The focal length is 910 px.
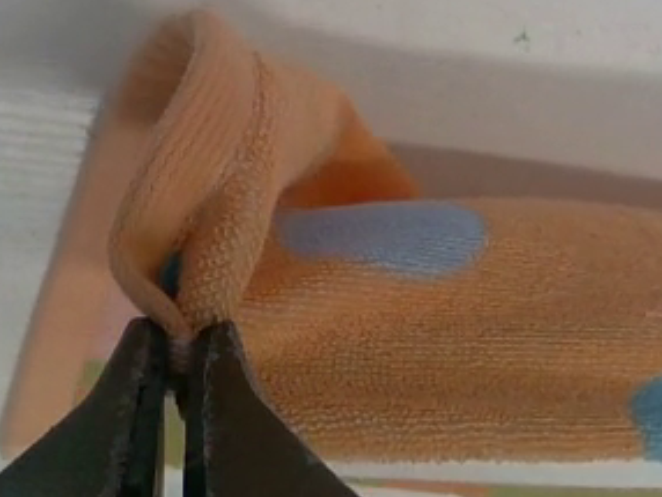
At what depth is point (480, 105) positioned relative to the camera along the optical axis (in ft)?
0.830

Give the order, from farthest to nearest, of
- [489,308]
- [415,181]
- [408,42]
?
1. [415,181]
2. [408,42]
3. [489,308]

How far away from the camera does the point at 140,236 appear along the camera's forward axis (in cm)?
14.4

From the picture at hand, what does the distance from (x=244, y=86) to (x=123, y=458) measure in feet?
0.256

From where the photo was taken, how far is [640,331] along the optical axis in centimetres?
19.6

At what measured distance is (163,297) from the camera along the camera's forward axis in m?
0.140

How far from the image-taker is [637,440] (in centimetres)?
19.3

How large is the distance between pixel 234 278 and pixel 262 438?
5.7 centimetres

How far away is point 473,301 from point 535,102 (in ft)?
0.320

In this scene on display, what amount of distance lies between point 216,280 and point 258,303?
0.013 meters

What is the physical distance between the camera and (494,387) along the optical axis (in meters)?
0.181

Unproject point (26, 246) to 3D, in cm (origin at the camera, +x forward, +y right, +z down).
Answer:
(21.9, -7.6, -0.1)

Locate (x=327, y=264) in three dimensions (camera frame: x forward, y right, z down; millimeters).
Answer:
(168, -1, 3)

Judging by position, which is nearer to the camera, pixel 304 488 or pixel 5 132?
pixel 304 488

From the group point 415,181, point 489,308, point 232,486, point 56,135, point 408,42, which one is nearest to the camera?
point 232,486

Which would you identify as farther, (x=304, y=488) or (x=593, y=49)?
(x=593, y=49)

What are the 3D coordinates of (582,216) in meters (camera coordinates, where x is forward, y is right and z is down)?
(0.206, 0.055, -0.008)

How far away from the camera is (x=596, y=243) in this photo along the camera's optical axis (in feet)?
0.654

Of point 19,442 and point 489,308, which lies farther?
point 19,442

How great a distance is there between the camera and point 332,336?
0.168 metres

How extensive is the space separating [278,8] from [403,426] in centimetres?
10.4

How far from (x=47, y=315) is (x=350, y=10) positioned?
110mm

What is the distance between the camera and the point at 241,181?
0.488 feet
